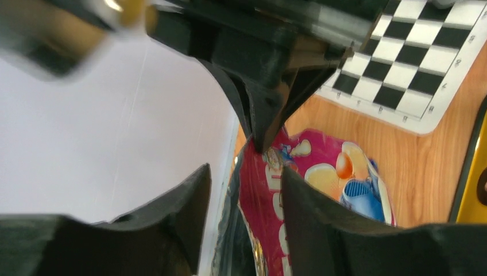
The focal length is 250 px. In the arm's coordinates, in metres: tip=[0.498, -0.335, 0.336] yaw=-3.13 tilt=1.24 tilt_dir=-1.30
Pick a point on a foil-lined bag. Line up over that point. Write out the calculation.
Foil-lined bag: at (328, 160)
Where the gripper would land: (272, 175)
Error right in the picture: about 0.016 m
Error up in the picture: about 0.021 m
Picture right, in the arm's axes = (cos(yaw), sin(yaw)) = (cos(-3.13), sin(-3.13)) = (-1.000, -0.012)
Picture up, in the arm's axes = (-sin(yaw), cos(yaw)) = (0.012, -1.000)
Move = error right * picture right + error up * picture up = 0.016 * (-1.000, -0.012) + 0.021 * (0.012, -1.000) = (-0.016, -0.021) m
Target = tip + move = (0.498, -0.335) + (-0.016, -0.021) = (0.482, -0.356) m
Distance to move = sqrt((-0.016)^2 + (-0.021)^2) = 0.026 m
Lined up before moving (within 0.02 m)? 0.026 >= 0.02, so no
